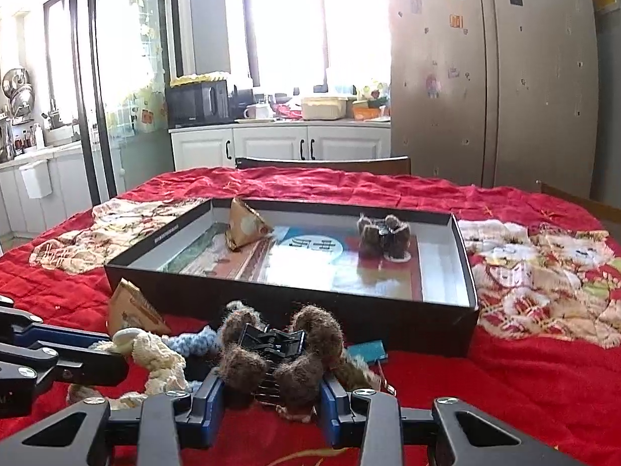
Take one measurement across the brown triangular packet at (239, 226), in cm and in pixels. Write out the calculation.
Physical size ≈ 4.7 cm
Endpoints: (226, 238), (256, 211)
Apparent size = √((256 - 226)² + (238 - 211)²) = 40 px
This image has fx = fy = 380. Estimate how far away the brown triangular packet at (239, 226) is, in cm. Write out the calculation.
Depth = focal length × physical size / apparent size = 380 × 4.7 / 40 = 44.6 cm
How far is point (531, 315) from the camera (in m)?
0.273
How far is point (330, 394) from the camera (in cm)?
11.2
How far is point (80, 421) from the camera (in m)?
0.077
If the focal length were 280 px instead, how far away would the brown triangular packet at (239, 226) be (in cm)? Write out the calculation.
Depth = focal length × physical size / apparent size = 280 × 4.7 / 40 = 32.9 cm
